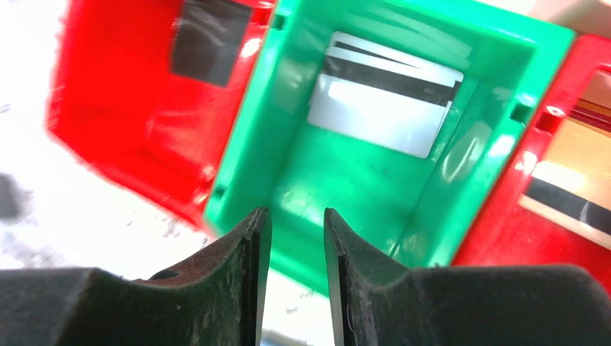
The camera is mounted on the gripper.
Tool tip moves 100 mm along its heading. Still short of the green bin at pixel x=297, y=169 afterwards?
A. Yes
B. No
B. No
For this frame, decide whether the end effector is aligned with the green bin to within 40 mm.
A. No
B. Yes
A. No
